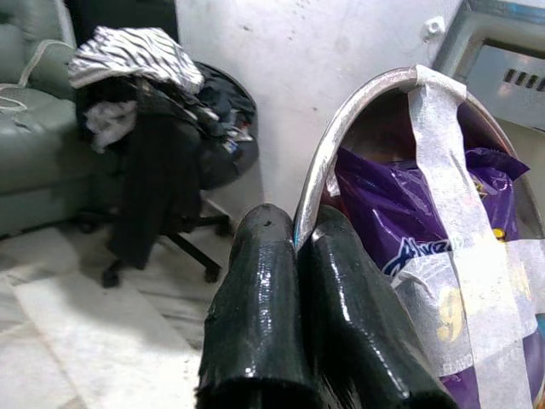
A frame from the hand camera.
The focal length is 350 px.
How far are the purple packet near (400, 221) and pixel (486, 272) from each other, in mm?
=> Around 34 mm.
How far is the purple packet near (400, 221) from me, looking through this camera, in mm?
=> Around 109 mm.
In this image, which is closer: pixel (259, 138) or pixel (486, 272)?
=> Pixel (486, 272).
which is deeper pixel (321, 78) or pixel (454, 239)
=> Pixel (321, 78).
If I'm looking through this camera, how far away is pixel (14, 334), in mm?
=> Around 885 mm.
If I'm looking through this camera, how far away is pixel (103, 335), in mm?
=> Around 940 mm.
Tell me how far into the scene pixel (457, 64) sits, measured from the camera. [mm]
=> Around 508 mm.
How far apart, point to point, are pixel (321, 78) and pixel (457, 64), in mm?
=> Around 616 mm.
